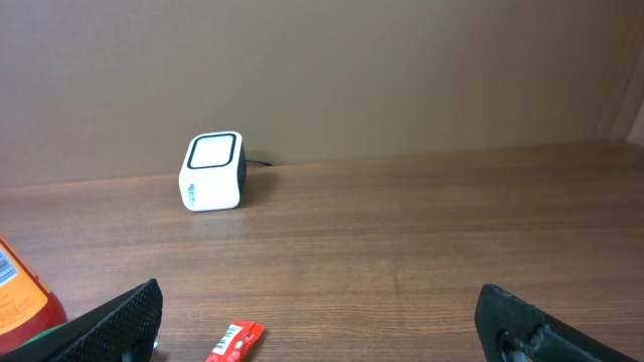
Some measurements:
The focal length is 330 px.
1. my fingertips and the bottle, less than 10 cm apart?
No.
